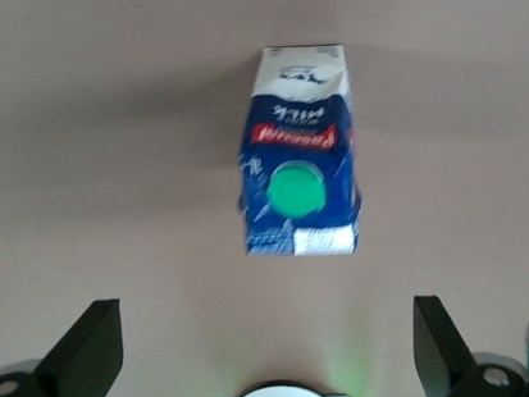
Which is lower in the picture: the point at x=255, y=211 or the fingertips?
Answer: the fingertips
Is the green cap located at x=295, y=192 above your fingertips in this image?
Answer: yes
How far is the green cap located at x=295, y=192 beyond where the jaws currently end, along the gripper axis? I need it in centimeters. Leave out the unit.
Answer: 13.7
